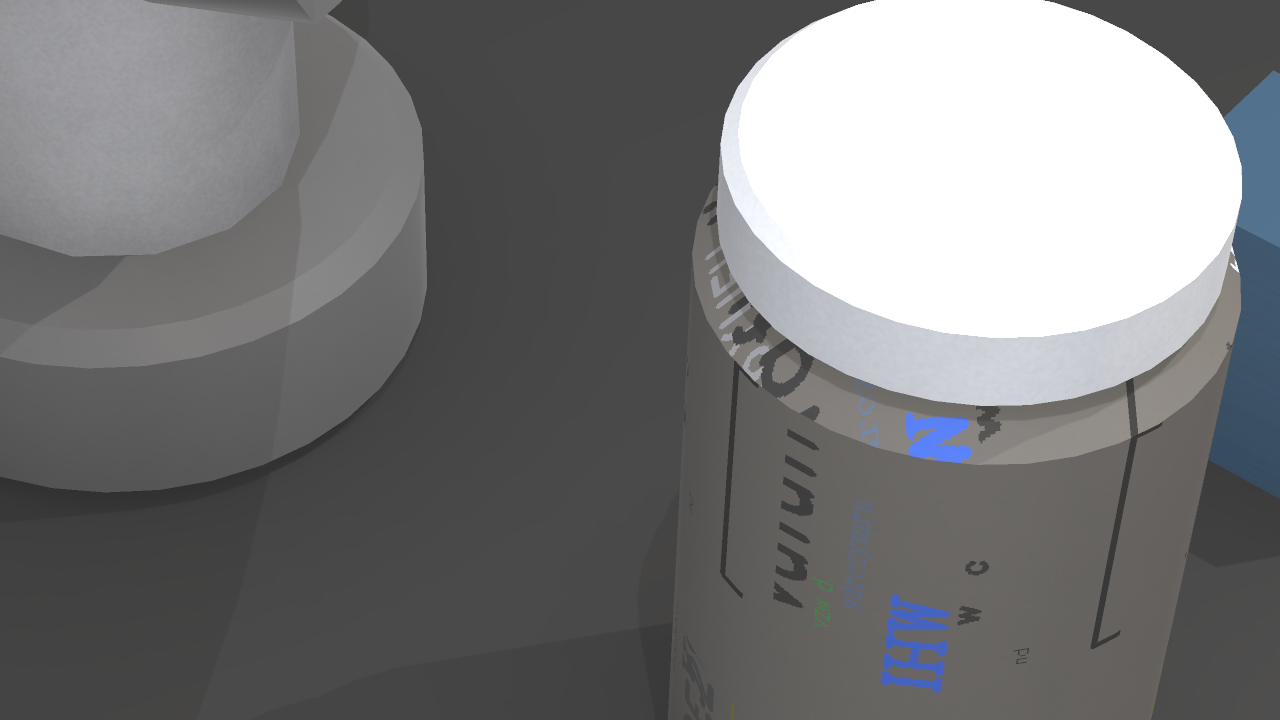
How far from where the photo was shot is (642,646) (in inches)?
19.09

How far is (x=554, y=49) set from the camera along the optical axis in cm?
58.4

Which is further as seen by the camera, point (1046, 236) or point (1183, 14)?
point (1183, 14)

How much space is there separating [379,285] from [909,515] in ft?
0.47

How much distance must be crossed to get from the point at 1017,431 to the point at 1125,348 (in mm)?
16

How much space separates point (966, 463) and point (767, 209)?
0.123 feet

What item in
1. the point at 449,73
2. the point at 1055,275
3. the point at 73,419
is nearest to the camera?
the point at 1055,275

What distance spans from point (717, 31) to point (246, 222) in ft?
0.41

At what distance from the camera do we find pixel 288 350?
49.1 cm

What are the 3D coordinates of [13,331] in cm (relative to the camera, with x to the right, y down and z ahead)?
(-9.3, -0.4, 48.1)

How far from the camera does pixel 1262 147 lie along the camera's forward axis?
49.6cm

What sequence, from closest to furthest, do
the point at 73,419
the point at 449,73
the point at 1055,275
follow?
the point at 1055,275, the point at 73,419, the point at 449,73

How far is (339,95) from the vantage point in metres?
0.52

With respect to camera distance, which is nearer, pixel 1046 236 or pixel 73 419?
pixel 1046 236

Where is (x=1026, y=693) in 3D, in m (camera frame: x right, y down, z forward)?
(0.049, 0.042, 0.407)

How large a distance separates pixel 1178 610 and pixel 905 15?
0.430 ft

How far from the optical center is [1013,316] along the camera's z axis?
0.36m

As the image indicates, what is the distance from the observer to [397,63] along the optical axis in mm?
580

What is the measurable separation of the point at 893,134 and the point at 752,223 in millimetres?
22

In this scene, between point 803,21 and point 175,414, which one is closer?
point 175,414

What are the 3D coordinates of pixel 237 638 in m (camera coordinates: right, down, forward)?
(-0.060, 0.042, 0.484)

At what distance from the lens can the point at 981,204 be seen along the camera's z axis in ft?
1.24

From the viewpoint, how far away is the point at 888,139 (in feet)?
1.26
